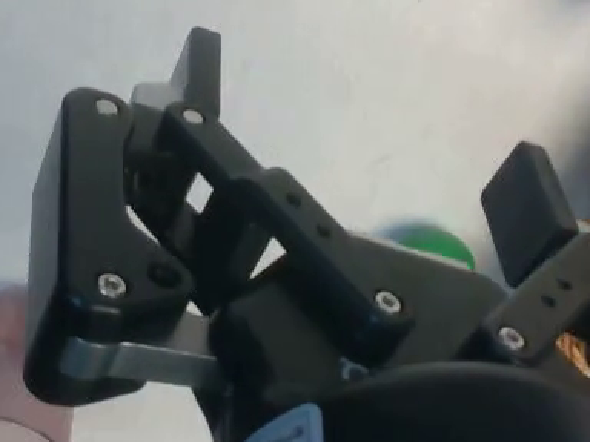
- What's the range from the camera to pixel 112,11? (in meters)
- 0.400 m
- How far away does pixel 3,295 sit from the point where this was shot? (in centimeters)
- 48.3 cm
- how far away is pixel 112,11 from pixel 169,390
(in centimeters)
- 23.3 cm
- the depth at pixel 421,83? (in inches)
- 17.1 in
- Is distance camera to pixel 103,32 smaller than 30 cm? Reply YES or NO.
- NO
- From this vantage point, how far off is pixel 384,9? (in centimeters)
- 41.1 cm
